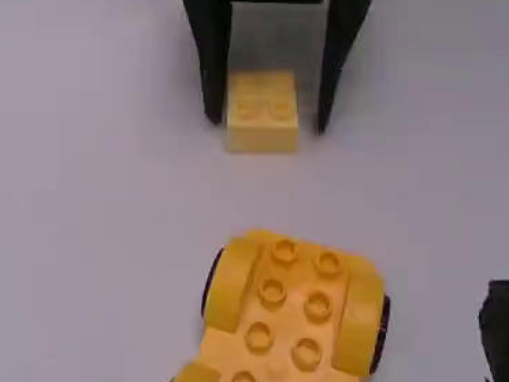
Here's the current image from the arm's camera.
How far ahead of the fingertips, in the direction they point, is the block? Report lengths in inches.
6.0

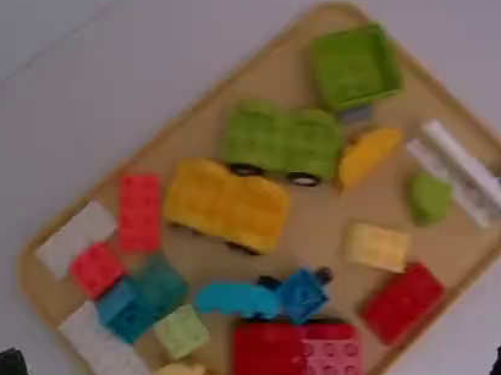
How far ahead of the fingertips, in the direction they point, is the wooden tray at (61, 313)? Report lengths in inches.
9.1

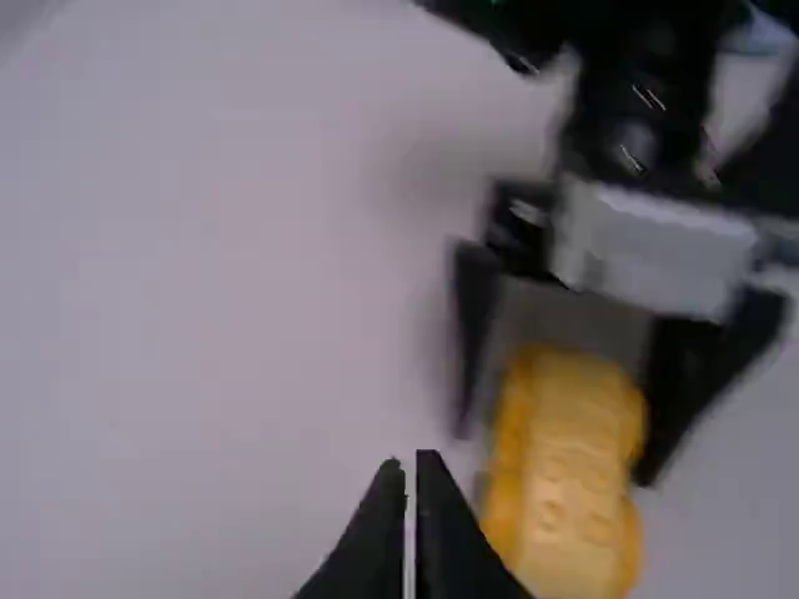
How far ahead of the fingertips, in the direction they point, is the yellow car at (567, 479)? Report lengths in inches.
2.3

